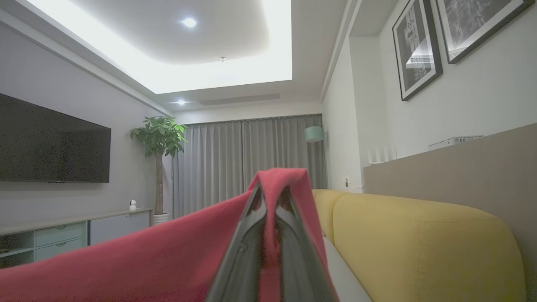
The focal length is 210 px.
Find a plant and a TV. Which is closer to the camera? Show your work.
Plant: at (160, 142), depth ~ 328.9 cm
TV: at (50, 147), depth ~ 191.5 cm
Depths: 191.5 < 328.9
Answer: TV
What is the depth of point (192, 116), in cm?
416.1
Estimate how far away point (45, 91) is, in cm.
197.5
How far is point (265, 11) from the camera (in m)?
2.100
